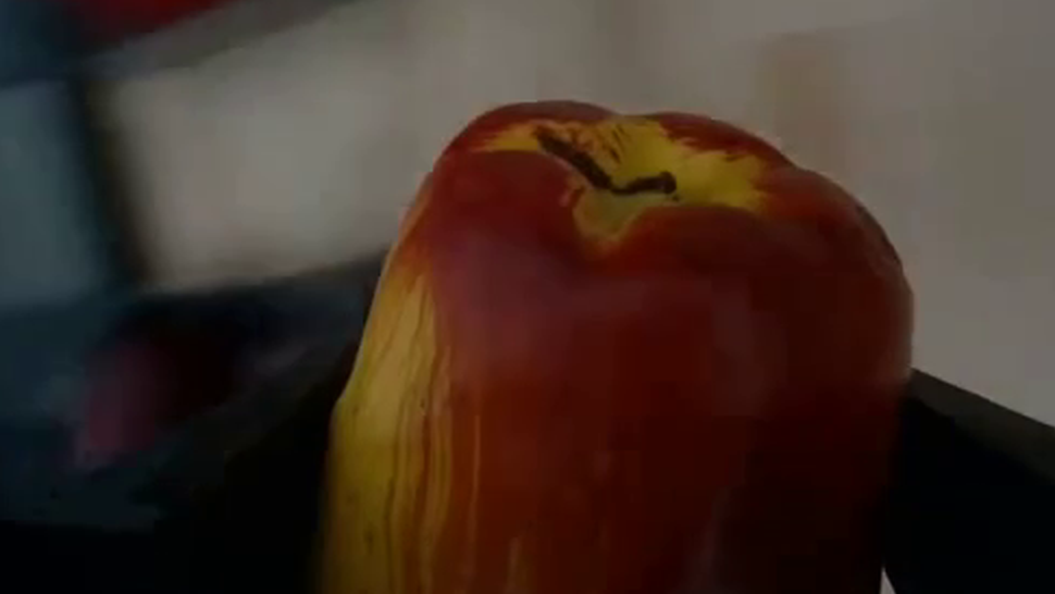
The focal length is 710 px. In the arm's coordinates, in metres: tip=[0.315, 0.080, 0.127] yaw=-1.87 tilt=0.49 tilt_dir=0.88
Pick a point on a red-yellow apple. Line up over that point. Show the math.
Red-yellow apple: at (616, 381)
Spot straight below the gripper: (607, 380)
Offset right in the picture: about 0.016 m
Offset up in the picture: about 0.014 m
Picture right, in the arm's axes = (cos(yaw), sin(yaw)) = (cos(-1.87), sin(-1.87)) = (-0.295, -0.956)
Picture up, in the arm's axes = (-sin(yaw), cos(yaw)) = (0.956, -0.295)
Move = offset right * picture right + offset up * picture up = 0.016 * (-0.295, -0.956) + 0.014 * (0.956, -0.295) = (0.009, -0.019) m
Goal = tip + move = (0.315, 0.080) + (0.009, -0.019) = (0.324, 0.061) m
Distance to move = sqrt(0.009^2 + (-0.019)^2) = 0.021 m
Lined up to begin with (within 0.02 m)? 0.021 >= 0.02, so no
